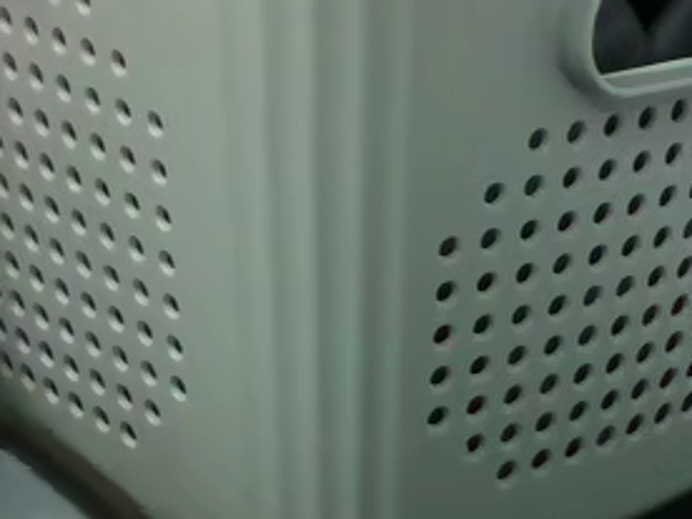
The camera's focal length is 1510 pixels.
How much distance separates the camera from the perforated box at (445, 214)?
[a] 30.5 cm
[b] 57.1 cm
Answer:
a
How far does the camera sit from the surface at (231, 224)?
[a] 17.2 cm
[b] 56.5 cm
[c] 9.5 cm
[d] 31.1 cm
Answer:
d
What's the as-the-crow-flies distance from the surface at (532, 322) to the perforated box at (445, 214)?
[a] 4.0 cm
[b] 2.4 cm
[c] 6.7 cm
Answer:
a
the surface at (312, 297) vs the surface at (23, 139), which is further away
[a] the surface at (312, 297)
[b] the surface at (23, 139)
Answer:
b
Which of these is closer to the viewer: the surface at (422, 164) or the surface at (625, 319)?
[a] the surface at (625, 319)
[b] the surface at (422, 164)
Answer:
b
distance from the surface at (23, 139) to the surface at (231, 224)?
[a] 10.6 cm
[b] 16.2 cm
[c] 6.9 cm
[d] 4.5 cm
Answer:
c
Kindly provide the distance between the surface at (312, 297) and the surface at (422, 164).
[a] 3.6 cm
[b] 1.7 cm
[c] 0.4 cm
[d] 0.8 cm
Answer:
a
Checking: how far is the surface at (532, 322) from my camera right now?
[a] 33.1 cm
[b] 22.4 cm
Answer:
a
